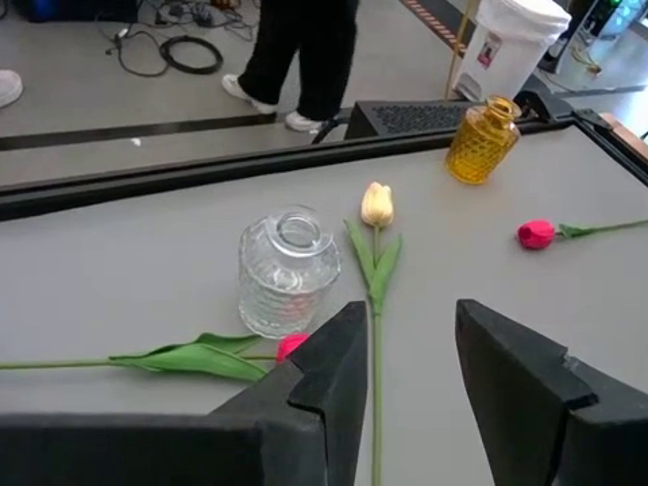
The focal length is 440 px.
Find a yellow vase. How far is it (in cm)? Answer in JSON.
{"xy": [485, 139], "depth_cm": 52.0}
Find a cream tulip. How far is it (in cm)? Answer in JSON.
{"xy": [375, 204], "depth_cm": 44.2}
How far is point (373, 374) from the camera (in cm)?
35.0
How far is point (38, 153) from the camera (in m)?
1.45
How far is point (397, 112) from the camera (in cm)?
116.7
